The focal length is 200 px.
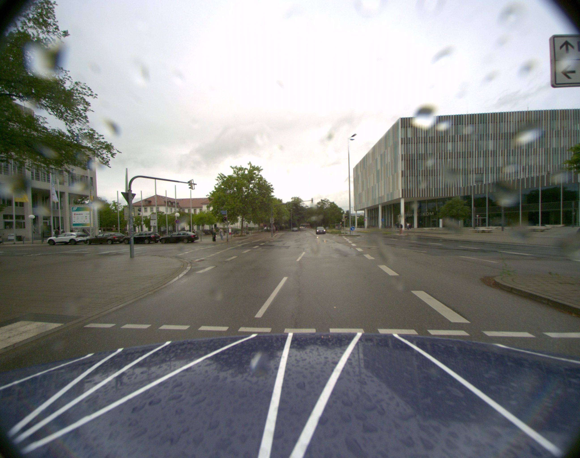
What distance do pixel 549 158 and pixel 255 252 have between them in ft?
249

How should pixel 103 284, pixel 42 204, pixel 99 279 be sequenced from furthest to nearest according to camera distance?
pixel 42 204
pixel 99 279
pixel 103 284

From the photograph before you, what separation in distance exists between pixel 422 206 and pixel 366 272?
64.0 m

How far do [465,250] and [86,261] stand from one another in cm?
2273

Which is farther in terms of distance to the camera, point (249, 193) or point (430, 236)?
point (249, 193)

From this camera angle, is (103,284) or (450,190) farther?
(450,190)

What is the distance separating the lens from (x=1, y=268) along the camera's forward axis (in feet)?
31.6

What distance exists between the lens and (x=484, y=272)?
6.28 m

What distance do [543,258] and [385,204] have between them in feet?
217

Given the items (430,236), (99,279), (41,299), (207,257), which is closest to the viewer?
(41,299)

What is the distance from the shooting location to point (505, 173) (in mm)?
49513

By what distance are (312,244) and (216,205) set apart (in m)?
20.0

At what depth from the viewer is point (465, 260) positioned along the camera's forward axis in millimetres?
8425

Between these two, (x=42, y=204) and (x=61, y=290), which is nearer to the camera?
(x=61, y=290)

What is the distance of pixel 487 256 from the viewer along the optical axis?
9.36 meters

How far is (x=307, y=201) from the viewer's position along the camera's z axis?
110 feet

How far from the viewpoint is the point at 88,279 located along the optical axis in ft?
23.5

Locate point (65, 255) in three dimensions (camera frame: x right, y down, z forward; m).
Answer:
(-17.62, 1.88, 15.89)

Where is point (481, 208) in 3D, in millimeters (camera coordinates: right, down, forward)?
(44262, -5421, 47446)

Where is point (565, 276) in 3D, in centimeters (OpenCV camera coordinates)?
(757, 126, 563)

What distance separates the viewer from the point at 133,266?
32.5ft

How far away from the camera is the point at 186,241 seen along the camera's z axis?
81.9 ft

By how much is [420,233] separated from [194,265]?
3404 cm
